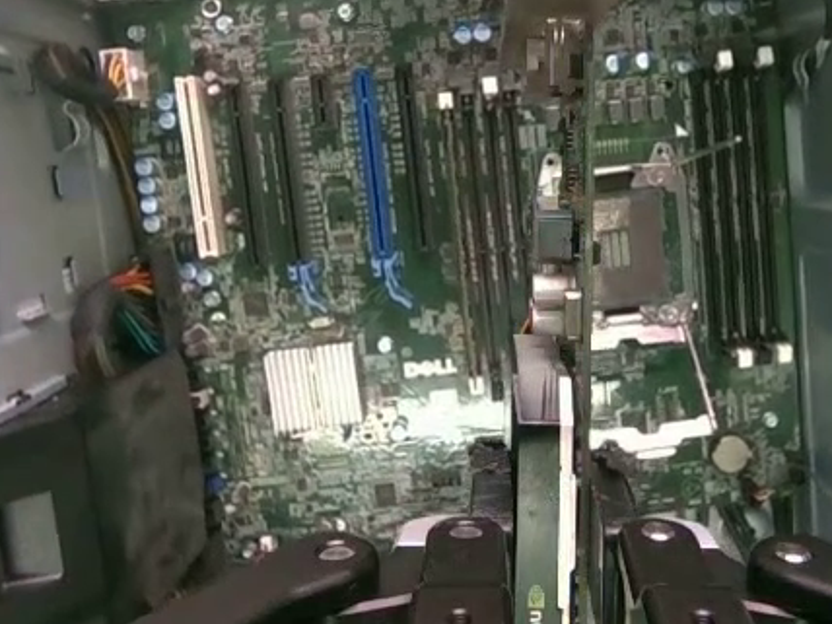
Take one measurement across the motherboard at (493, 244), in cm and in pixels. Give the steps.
Actual size ≈ 30.4 cm
Opposite edges: (179, 279), (784, 213)
Size in the image = √((784 − 179)² + (279 − 213)²) = 609 px
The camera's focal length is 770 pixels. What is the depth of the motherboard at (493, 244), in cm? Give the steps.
Depth = focal length × actual size / size in the image = 770 × 30.4 / 609 = 38.4 cm
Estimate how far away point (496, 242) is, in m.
0.382
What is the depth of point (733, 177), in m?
0.387
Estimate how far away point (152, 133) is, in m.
0.369
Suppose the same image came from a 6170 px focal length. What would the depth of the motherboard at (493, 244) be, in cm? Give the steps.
Depth = focal length × actual size / size in the image = 6170 × 30.4 / 609 = 308.0 cm
